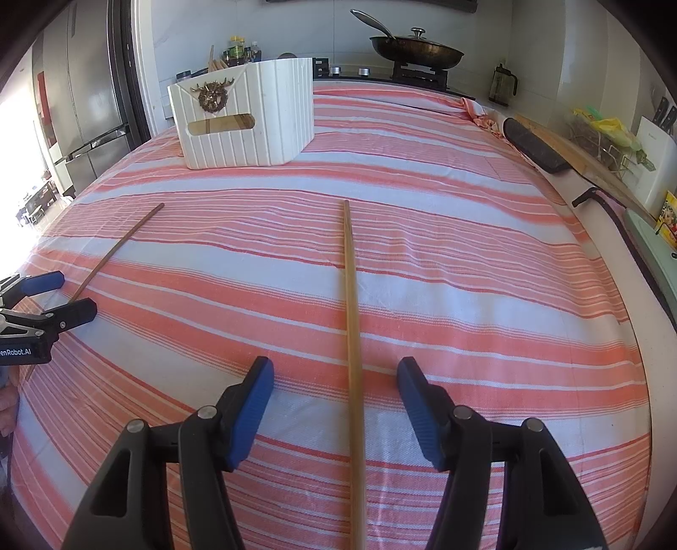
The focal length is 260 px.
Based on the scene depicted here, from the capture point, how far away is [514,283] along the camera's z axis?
0.152 m

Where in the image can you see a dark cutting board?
(535, 146)

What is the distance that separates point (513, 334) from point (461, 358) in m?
0.043

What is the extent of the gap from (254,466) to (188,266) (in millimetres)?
136

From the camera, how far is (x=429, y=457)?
6.9 cm

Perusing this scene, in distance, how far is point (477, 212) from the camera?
0.668 ft

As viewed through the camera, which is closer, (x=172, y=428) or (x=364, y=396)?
(x=172, y=428)

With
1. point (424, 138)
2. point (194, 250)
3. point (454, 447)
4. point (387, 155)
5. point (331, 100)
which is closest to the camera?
point (454, 447)

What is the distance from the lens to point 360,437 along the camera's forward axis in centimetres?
9.9

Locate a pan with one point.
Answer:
[417, 53]

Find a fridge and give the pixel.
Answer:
(81, 119)

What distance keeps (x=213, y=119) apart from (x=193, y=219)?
0.127m

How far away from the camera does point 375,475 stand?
0.289ft

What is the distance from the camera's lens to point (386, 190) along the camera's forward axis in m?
0.222

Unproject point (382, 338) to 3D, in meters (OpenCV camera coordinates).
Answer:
(0.025, 0.024, 0.131)

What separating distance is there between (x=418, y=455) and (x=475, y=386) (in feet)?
0.151

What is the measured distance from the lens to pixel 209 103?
199 mm

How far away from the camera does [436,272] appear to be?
0.159 m

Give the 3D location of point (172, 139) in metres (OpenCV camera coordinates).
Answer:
(-0.342, -0.323, 0.398)

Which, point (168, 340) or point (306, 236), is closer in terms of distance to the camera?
point (168, 340)
